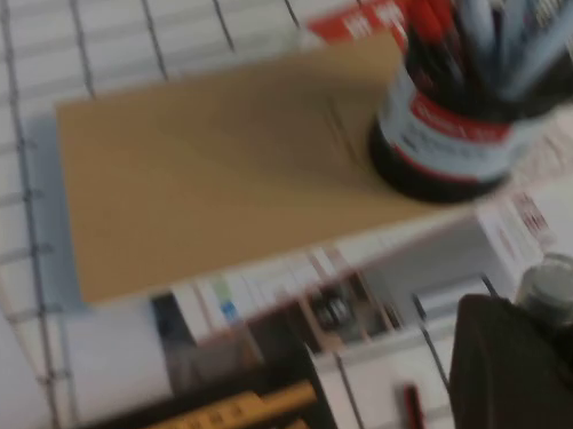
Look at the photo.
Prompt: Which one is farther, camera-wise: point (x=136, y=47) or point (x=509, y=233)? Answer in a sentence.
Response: Point (x=136, y=47) is further away.

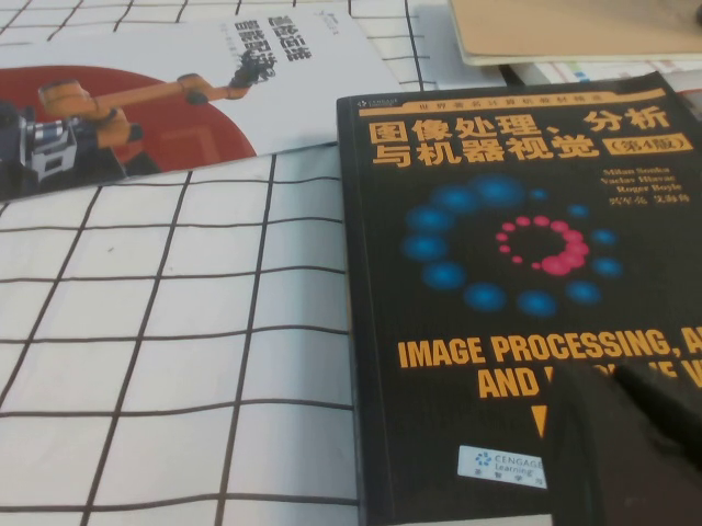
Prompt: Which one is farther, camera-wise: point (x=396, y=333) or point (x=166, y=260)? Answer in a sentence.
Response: Point (x=166, y=260) is further away.

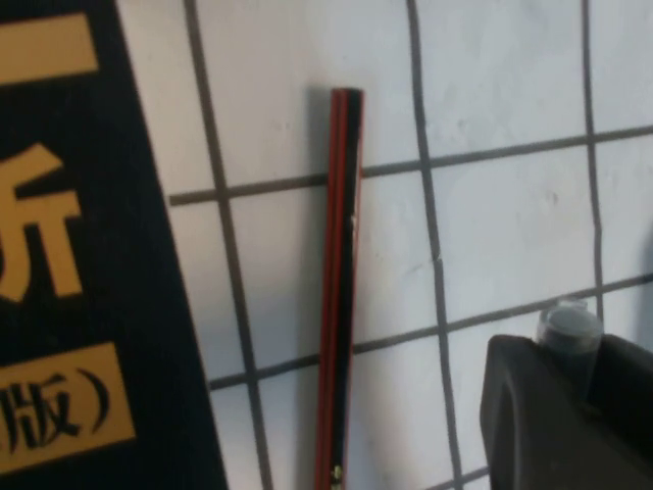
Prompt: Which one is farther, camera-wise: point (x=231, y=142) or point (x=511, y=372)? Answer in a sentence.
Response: Point (x=231, y=142) is further away.

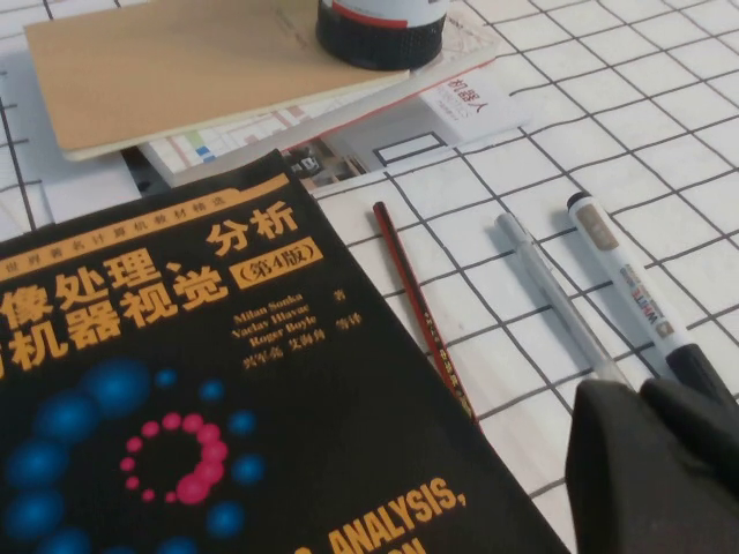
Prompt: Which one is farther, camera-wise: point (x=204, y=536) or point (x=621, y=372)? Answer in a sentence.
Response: Point (x=621, y=372) is further away.

